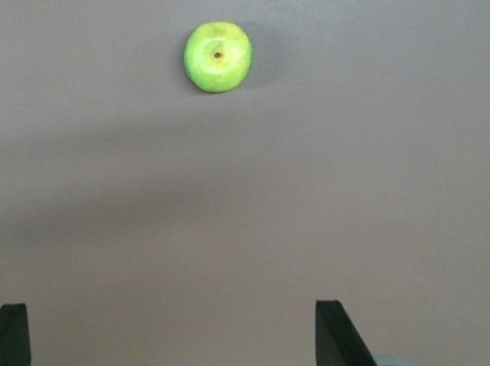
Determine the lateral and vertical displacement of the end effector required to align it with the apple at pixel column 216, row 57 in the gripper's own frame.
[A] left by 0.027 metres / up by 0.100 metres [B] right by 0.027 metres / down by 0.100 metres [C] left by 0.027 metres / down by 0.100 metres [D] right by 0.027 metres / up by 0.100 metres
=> [D]
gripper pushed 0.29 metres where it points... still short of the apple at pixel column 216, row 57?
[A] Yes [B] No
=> [A]
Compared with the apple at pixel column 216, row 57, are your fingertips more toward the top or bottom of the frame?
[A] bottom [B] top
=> [A]
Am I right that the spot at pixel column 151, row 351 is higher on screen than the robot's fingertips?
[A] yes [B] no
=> [B]
